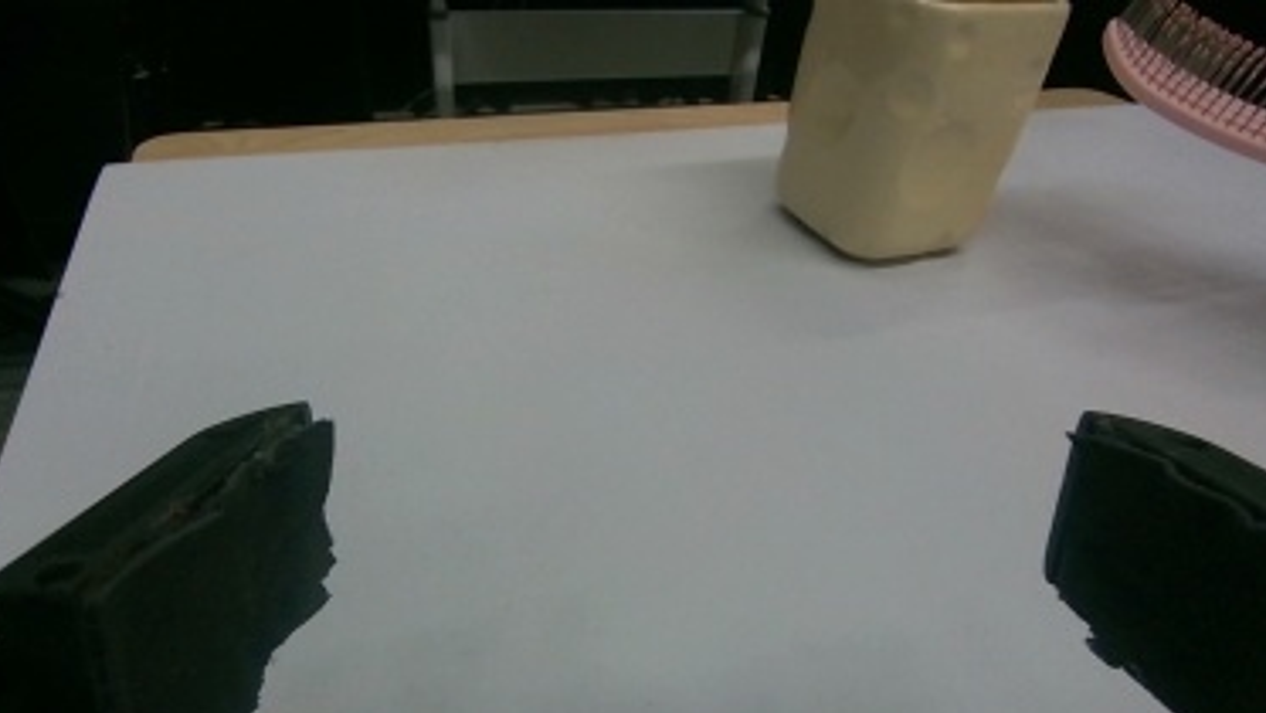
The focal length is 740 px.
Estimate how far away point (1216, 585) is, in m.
0.069
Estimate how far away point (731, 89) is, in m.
1.823
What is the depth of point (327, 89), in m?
1.573
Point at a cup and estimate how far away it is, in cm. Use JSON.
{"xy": [914, 117], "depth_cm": 29.6}
